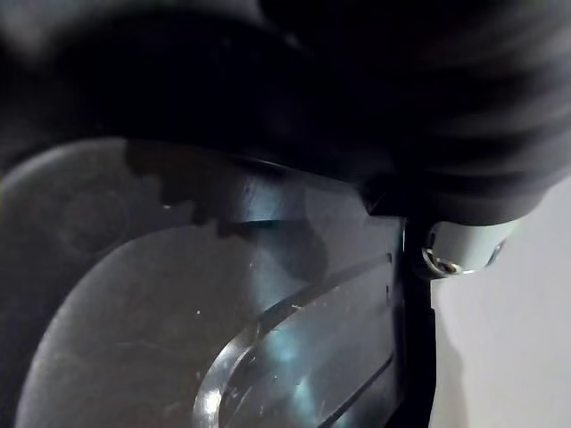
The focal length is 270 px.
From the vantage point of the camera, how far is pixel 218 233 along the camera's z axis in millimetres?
80

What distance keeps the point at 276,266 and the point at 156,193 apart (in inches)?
1.74

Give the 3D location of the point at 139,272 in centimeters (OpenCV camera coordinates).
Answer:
(-3.9, 1.2, 6.8)

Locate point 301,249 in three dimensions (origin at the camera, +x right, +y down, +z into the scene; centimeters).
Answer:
(0.3, 1.0, 9.9)

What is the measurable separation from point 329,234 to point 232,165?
4.7 cm

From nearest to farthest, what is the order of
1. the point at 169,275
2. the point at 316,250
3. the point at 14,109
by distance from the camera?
the point at 14,109 → the point at 169,275 → the point at 316,250

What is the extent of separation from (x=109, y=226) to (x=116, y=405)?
0.043m

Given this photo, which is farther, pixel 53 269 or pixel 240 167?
pixel 240 167

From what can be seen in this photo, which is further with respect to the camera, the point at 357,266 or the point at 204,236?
the point at 357,266

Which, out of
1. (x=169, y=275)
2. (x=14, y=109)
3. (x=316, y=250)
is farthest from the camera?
(x=316, y=250)

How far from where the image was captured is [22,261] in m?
0.054

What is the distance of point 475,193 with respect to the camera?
3.35 inches

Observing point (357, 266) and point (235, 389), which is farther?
point (357, 266)

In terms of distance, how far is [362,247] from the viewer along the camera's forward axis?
0.391 ft

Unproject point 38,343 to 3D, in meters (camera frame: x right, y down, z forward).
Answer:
(-0.053, 0.025, 0.056)

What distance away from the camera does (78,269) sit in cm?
6.1

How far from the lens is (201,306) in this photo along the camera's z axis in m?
0.078

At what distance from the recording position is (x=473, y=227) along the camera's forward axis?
3.93 inches

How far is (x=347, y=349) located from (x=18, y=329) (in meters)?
0.109

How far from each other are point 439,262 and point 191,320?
10.4 cm

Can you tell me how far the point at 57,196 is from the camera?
0.058 metres

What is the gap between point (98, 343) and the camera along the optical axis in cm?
6.3
